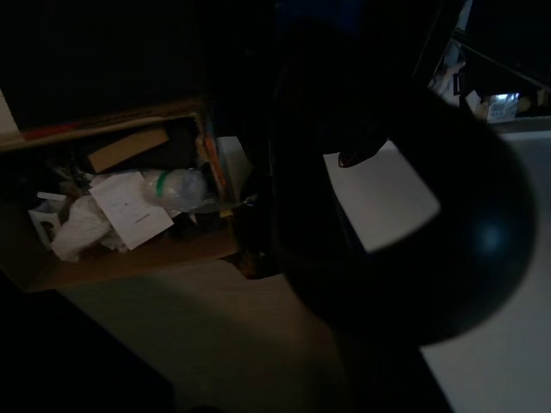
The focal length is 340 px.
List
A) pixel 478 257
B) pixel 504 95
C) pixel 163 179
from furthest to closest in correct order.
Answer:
pixel 504 95
pixel 163 179
pixel 478 257

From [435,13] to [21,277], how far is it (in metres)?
0.771

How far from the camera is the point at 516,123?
766 mm

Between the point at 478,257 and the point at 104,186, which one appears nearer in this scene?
the point at 478,257

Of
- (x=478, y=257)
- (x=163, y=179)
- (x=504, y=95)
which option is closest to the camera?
(x=478, y=257)

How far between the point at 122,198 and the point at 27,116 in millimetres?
272

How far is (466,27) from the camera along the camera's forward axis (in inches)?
26.67

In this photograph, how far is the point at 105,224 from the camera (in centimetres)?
61.6

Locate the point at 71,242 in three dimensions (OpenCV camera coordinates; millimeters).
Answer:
(-386, 58, 624)

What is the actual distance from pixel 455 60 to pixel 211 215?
58.4 centimetres

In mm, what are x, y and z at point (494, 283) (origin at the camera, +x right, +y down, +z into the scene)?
(23, 8, 36)

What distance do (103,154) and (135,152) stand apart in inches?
1.90

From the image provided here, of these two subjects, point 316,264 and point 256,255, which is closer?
point 316,264

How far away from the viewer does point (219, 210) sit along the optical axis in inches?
24.09

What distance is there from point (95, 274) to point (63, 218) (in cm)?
12.3

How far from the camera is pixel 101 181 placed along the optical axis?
559 millimetres

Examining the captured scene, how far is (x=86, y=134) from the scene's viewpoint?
0.512 metres

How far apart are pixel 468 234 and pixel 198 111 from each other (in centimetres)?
55.1

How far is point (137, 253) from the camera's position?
2.197ft

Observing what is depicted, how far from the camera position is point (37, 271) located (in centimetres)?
65.4

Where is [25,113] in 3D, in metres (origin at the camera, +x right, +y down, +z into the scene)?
(-0.475, -0.183, 0.628)

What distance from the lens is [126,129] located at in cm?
53.6

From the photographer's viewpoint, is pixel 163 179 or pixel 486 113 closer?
pixel 163 179
